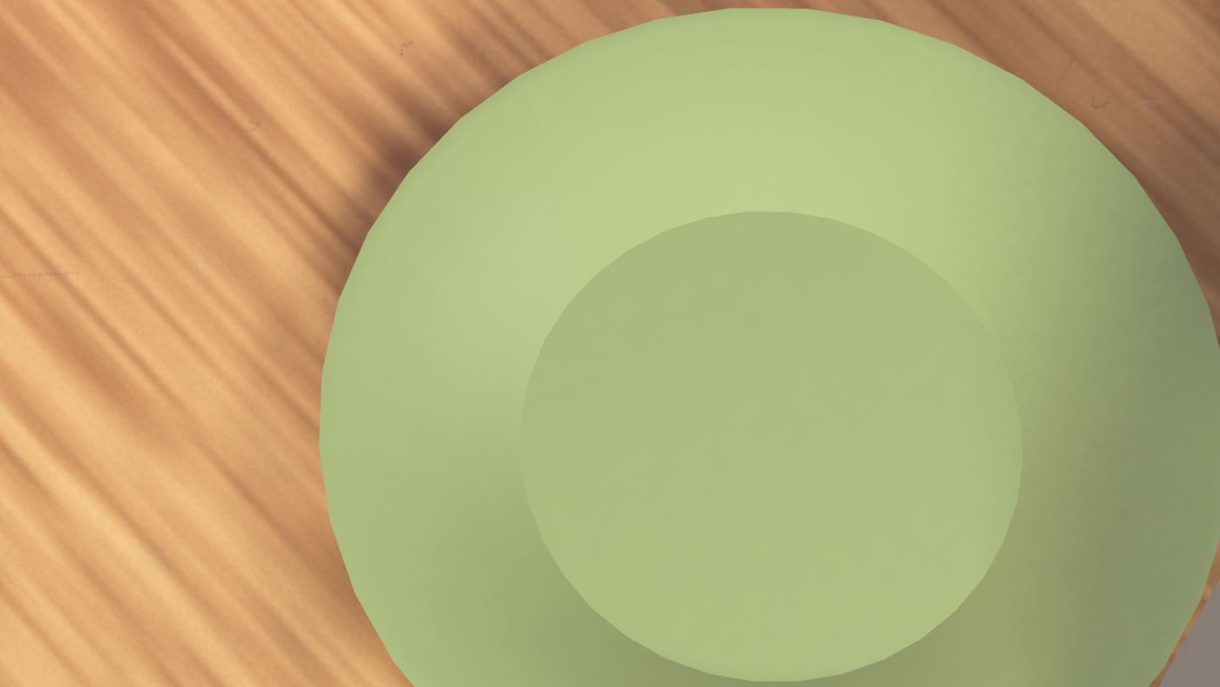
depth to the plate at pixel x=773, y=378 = 60.1 centimetres
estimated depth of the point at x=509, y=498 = 59.1 centimetres
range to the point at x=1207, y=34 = 63.3 centimetres
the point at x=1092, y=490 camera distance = 58.7 centimetres
